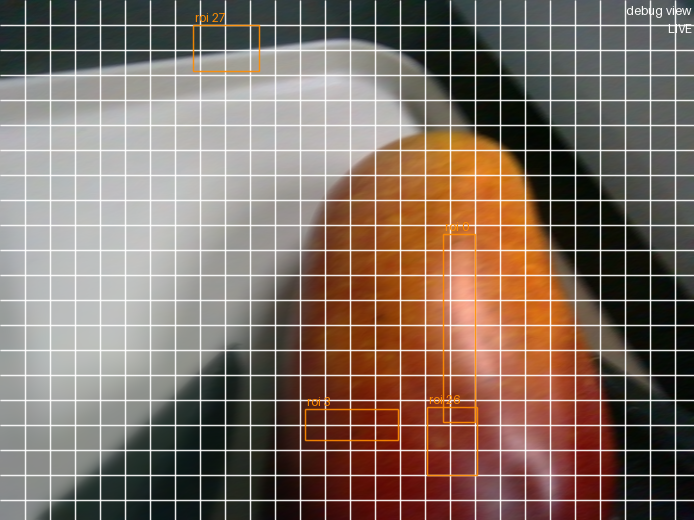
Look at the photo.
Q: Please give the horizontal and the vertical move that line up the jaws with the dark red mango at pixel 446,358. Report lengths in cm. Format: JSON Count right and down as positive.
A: {"right_cm": 0.4, "down_cm": -2.8}
